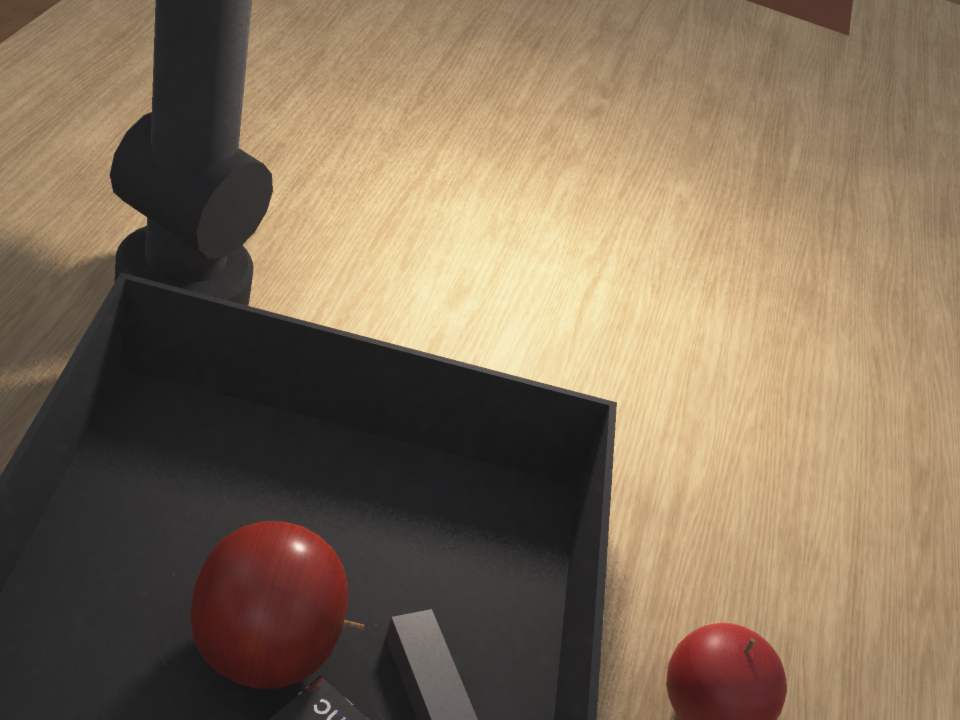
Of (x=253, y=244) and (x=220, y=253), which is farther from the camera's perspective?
(x=253, y=244)

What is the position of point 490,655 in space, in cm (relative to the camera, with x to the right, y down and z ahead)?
(0.6, 16.0, 66.7)

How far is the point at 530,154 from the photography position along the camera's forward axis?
3.474 feet

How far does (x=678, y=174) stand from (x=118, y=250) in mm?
512

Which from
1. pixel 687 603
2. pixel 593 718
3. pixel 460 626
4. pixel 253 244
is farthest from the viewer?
pixel 253 244

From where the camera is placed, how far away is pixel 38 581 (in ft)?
2.091

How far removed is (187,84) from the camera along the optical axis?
0.687 meters

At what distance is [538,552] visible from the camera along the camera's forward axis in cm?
72.9

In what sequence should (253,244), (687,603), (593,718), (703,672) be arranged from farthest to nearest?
(253,244)
(687,603)
(703,672)
(593,718)

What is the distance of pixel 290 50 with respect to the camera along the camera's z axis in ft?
3.594

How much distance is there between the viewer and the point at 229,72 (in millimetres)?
691

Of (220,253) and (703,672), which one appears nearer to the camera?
(703,672)

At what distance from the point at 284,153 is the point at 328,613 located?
0.489 m

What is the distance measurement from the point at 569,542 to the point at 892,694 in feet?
0.672

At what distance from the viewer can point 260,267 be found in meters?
0.867

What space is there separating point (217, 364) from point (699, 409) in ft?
1.096

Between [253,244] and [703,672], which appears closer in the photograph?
[703,672]

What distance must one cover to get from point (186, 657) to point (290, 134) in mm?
500

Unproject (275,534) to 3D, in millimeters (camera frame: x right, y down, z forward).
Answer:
(-98, 84, 594)

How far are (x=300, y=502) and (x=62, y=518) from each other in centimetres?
13.1

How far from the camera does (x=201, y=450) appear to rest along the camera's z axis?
0.727m

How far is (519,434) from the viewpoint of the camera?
29.68 inches

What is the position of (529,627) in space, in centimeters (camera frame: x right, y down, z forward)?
(2.8, 14.9, 68.7)
